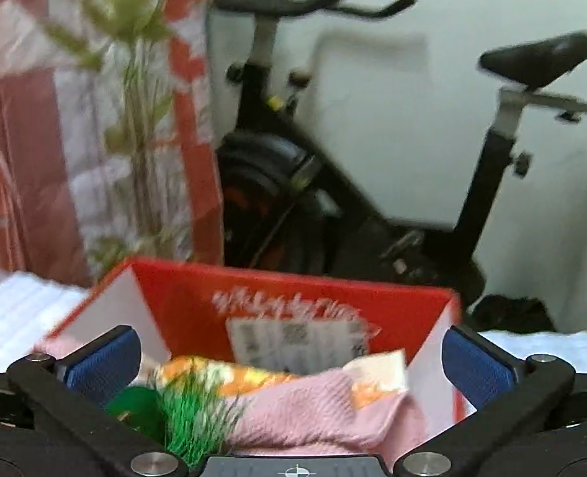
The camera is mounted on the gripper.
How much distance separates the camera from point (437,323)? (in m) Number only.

0.373

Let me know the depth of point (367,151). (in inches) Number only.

50.7

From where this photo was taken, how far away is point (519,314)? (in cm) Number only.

117.7

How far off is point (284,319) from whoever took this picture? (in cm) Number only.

41.2

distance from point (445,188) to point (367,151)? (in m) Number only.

0.244

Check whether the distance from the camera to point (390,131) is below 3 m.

yep

